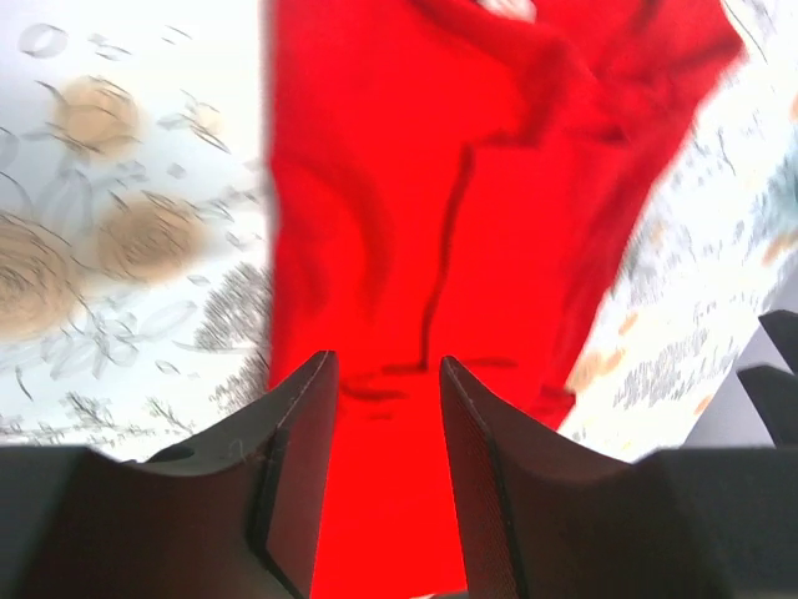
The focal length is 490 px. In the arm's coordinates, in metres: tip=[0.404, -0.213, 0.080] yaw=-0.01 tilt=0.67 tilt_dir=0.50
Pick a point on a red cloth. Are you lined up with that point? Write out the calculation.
Red cloth: at (469, 156)
Spot straight below the gripper: (303, 284)
Gap right in the image ≈ 0.072 m
Gap up in the image ≈ 0.040 m
Image right, in the arm's axes = (cos(yaw), sin(yaw)) = (cos(-0.01), sin(-0.01)) = (1.000, -0.010)
Image up, in the arm's axes = (-sin(yaw), cos(yaw)) = (0.010, 1.000)
Move = gap right · image right + gap up · image up = 0.072 · (1.000, -0.010) + 0.040 · (0.010, 1.000) = (0.072, 0.039) m
New position = tip + move = (0.404, -0.213) + (0.072, 0.039) = (0.476, -0.174) m
Distance to move = √(0.072² + 0.039²) = 0.082 m
Lined up (within 0.02 m)? 0.082 ≥ 0.02, so no
